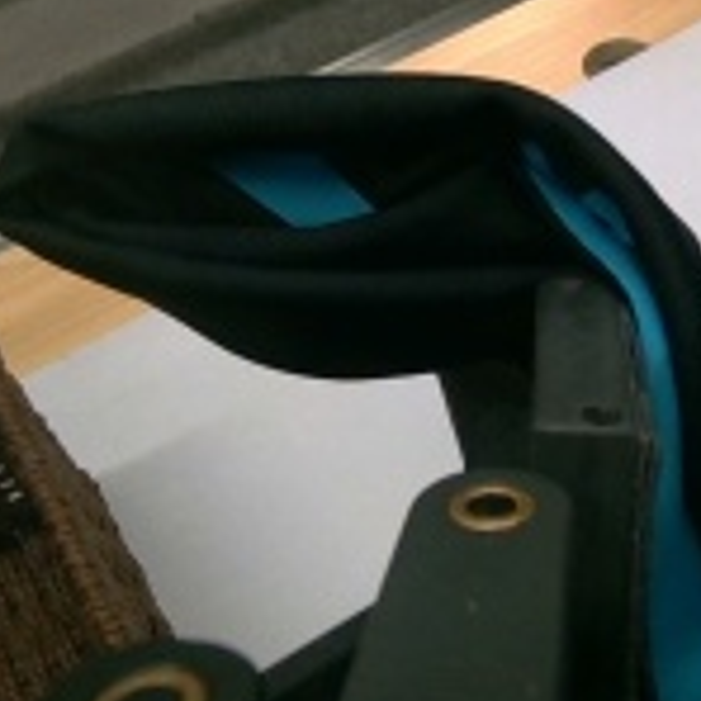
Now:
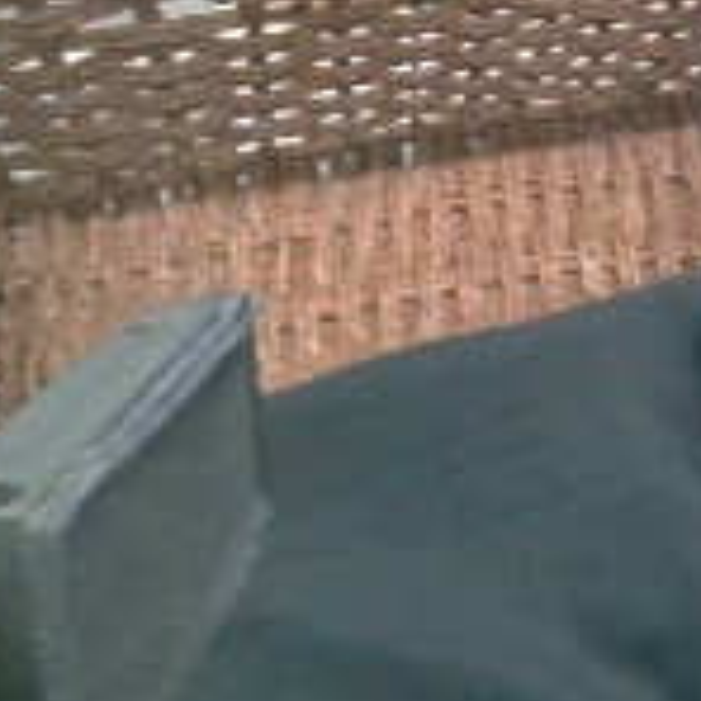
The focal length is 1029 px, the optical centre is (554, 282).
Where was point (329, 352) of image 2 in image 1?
out of view
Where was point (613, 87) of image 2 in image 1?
out of view
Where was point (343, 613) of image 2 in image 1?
out of view
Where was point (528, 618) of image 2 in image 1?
out of view
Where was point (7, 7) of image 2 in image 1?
out of view
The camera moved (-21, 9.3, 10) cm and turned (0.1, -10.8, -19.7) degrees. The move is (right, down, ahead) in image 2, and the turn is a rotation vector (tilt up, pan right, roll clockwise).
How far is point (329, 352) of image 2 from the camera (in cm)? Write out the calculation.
In image 1: out of view, so can't triangulate
Estimated depth: about 27.7 cm
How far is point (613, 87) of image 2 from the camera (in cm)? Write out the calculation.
In image 1: out of view, so can't triangulate
Estimated depth: about 32.9 cm
